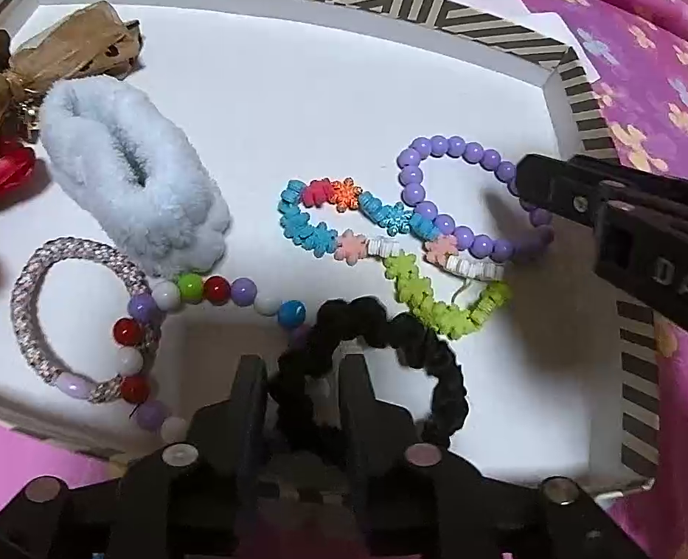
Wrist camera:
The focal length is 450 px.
<question>Out of pixel (304, 327) and the fluffy blue scrunchie near (136, 178), which is closer in? Tell me briefly.</question>
<answer>The fluffy blue scrunchie near (136, 178), I think.</answer>
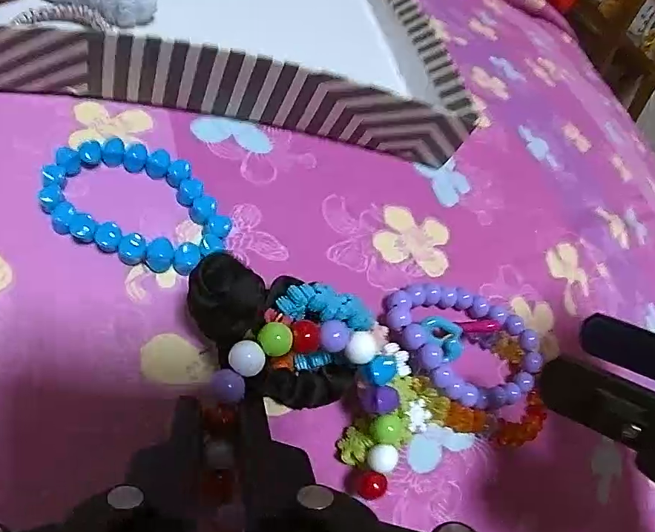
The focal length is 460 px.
<question>Out of pixel (575, 354) and the black scrunchie near (222, 299), which is closer in? Tell me briefly.</question>
<answer>The black scrunchie near (222, 299), I think.</answer>
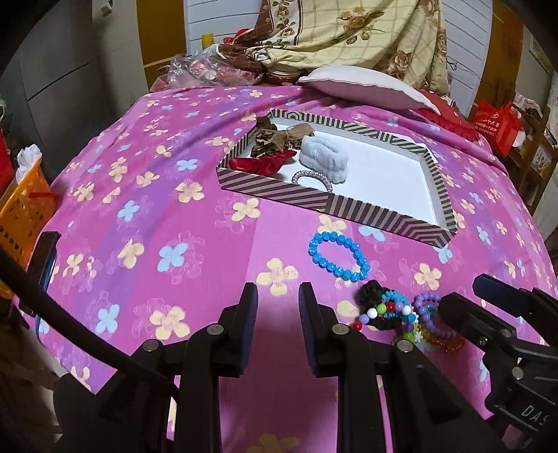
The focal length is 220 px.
<question>Out of pixel (373, 61) and the striped tray near (279, 193), which is closer in? Tell me briefly.</question>
<answer>The striped tray near (279, 193), I think.</answer>
